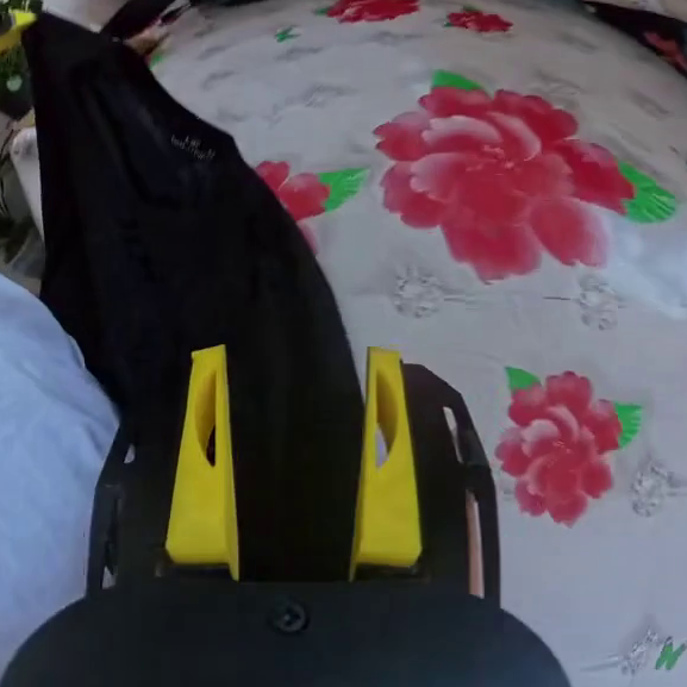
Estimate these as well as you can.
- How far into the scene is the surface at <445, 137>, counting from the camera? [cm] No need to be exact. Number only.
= 29
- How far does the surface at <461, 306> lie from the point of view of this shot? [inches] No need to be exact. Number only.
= 9
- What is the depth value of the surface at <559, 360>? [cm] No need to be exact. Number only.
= 22
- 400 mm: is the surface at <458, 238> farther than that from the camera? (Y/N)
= N
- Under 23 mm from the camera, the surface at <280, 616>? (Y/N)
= N
